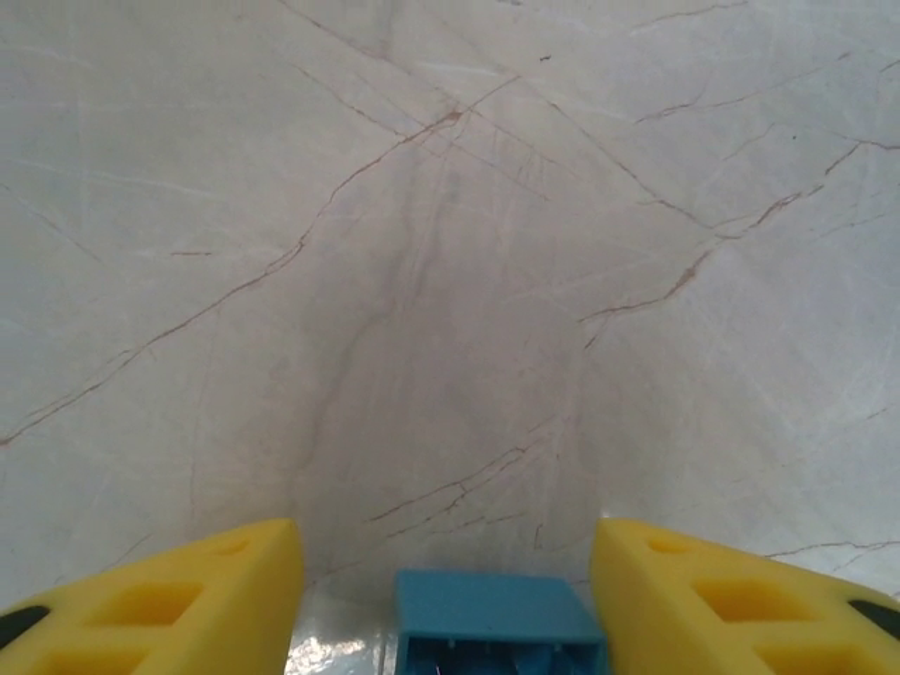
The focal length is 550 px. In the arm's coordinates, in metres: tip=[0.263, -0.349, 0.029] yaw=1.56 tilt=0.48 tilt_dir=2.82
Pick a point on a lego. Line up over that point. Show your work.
Lego: pixel (498, 622)
Where the gripper would land: (438, 529)
Error right in the image ≈ 0.006 m
Error up in the image ≈ -0.008 m
Image right, in the arm's axes = (cos(yaw), sin(yaw)) = (cos(1.56), sin(1.56)) = (0.011, 1.000)
Image up, in the arm's axes = (-sin(yaw), cos(yaw)) = (-1.000, 0.011)
Move = error right × image right + error up × image up = 0.006 × (0.011, 1.000) + (-0.008) × (-1.000, 0.011) = (0.008, 0.006) m
New position = tip + move = (0.263, -0.349) + (0.008, 0.006) = (0.271, -0.343) m
Length of the move = √(0.008² + 0.006²) = 0.010 m
Lined up before moving (within 0.02 m)? 0.010 < 0.02, so yes
